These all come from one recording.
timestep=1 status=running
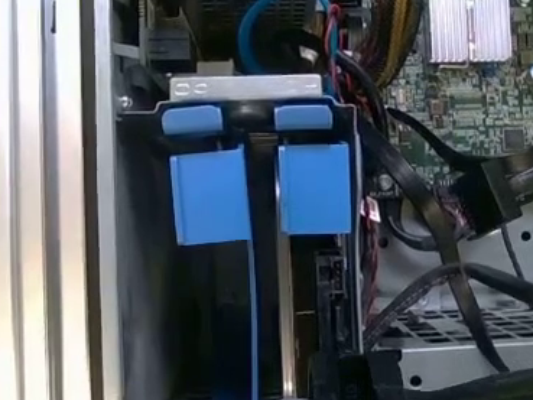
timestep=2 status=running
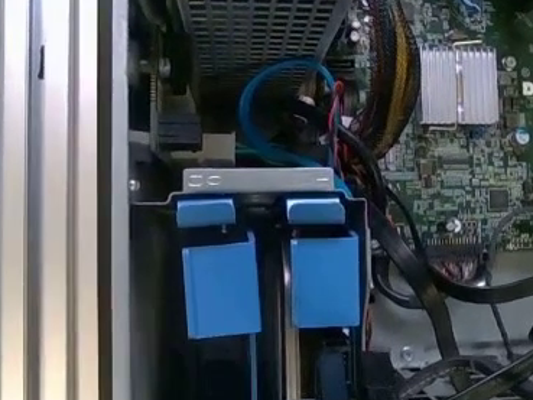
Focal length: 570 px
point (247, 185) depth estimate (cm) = 17
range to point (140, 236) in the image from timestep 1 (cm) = 19
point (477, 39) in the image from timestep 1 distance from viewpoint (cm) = 29
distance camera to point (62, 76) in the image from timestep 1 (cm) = 33
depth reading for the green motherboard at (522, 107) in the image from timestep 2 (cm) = 31
